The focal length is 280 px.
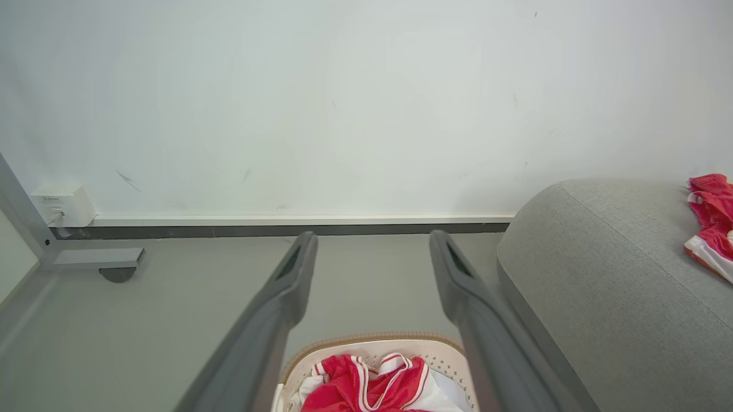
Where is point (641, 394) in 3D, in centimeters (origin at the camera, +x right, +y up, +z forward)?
(38.3, -24.6, 36.6)

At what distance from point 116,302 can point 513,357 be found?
77.6cm

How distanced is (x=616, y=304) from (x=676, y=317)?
2.77 inches

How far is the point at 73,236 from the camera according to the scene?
2.136 feet

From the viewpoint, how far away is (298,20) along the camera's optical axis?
1.668ft

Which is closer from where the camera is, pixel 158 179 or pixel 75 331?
pixel 75 331

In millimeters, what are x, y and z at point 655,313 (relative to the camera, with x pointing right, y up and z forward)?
(394, -130, 362)

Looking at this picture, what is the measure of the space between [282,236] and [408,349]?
1.610 ft

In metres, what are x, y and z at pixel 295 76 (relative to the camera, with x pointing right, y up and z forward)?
(-0.147, 0.291, 0.566)

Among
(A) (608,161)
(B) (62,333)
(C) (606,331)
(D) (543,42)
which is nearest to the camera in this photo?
(C) (606,331)

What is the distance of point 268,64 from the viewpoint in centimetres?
54.3

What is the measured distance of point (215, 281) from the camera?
0.649 metres

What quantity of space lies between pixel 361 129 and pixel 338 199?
0.202 metres

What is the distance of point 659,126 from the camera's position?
2.594 ft

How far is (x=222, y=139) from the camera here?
61.4 cm

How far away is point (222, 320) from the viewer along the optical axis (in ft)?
1.879

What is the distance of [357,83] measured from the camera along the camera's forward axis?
59.4cm

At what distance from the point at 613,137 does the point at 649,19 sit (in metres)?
0.304

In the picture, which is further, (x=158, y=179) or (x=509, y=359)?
(x=158, y=179)

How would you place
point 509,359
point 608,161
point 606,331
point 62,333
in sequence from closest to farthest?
1. point 509,359
2. point 606,331
3. point 62,333
4. point 608,161

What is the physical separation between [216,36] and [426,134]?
0.484m

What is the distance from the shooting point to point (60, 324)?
515 mm
